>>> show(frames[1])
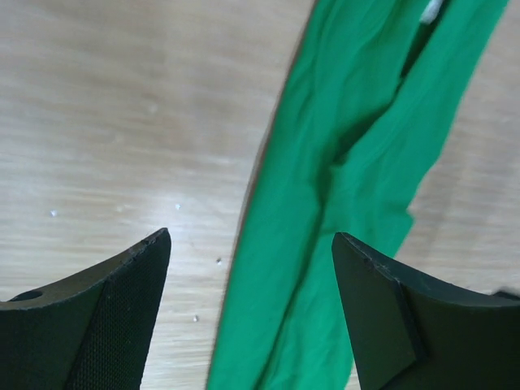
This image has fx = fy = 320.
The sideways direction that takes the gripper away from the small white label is left.
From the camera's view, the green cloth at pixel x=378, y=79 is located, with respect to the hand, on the right.
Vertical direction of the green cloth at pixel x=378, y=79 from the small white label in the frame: down
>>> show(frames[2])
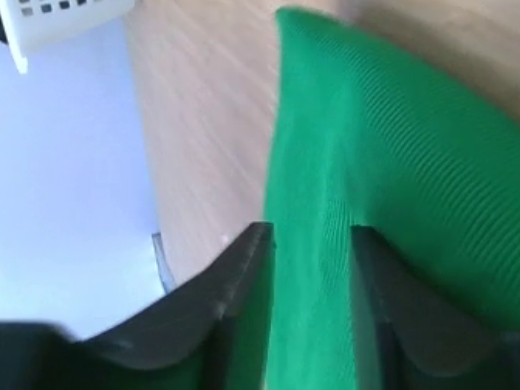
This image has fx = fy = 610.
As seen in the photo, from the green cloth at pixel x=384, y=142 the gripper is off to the left.
